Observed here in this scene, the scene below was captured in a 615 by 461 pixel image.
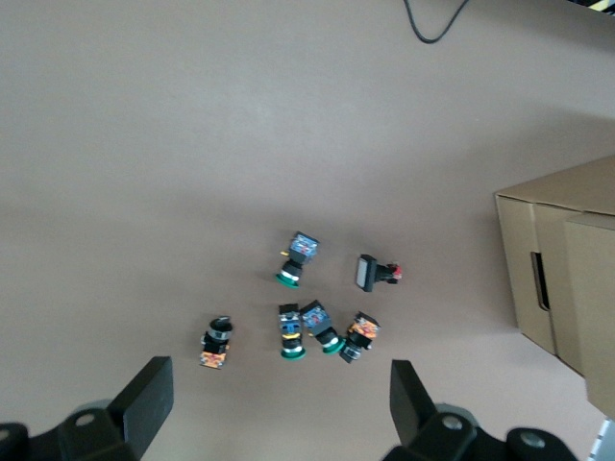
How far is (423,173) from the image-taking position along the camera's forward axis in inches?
21.68

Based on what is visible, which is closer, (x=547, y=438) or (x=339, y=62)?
(x=547, y=438)

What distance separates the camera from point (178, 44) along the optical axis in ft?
1.61

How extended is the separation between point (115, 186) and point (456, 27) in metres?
0.53

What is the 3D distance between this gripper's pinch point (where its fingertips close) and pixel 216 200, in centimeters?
40.3

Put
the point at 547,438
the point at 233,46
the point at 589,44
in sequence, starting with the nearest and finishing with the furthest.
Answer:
the point at 547,438 < the point at 233,46 < the point at 589,44

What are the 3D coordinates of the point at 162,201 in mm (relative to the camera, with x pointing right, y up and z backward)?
(-209, 44, -527)

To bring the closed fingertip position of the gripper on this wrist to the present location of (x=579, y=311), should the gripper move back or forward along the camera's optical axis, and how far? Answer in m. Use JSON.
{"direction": "forward", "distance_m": 0.247}

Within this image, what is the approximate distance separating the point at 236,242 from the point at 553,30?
1.797 feet

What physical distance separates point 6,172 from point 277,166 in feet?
1.21

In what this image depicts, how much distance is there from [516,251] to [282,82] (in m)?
0.42

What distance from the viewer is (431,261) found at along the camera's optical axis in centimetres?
57.8

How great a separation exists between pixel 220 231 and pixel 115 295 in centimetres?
18.3

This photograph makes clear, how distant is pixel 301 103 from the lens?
20.39 inches

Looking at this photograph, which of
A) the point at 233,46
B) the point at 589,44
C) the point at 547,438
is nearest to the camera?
the point at 547,438

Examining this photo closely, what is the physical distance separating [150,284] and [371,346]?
1.163 feet

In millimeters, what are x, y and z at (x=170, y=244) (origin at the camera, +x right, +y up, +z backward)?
(-203, -18, -540)

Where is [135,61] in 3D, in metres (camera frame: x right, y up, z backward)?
(-0.233, 0.227, -0.491)

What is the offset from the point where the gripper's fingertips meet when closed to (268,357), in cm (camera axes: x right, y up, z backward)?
(-5.4, -13.9, -42.2)

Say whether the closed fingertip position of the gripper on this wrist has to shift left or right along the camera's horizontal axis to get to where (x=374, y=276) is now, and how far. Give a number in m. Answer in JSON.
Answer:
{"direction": "right", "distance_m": 0.104}

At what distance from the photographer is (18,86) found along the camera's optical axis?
0.48 metres

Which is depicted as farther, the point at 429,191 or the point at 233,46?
the point at 429,191

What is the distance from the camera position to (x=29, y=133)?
49.7 centimetres

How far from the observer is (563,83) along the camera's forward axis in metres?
0.54

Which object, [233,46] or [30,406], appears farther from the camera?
[30,406]

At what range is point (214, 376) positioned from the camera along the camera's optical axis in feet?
1.92

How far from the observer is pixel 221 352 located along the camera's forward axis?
55.2cm
